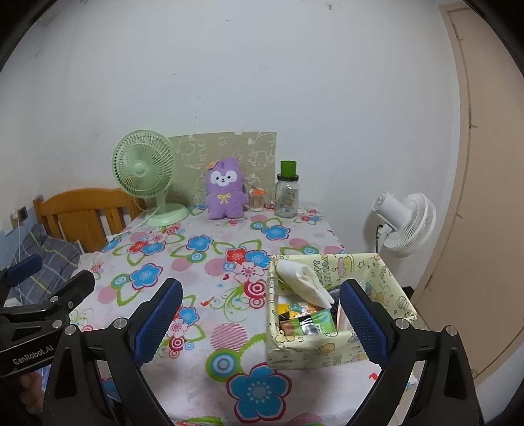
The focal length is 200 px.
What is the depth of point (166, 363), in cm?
22.8
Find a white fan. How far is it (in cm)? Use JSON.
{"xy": [408, 226], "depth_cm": 63.0}
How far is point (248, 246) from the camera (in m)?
0.53
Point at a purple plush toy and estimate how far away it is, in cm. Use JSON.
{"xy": [226, 199], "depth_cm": 66.0}
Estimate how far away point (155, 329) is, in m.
0.07
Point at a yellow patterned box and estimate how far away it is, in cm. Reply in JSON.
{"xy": [311, 351], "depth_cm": 18.7}
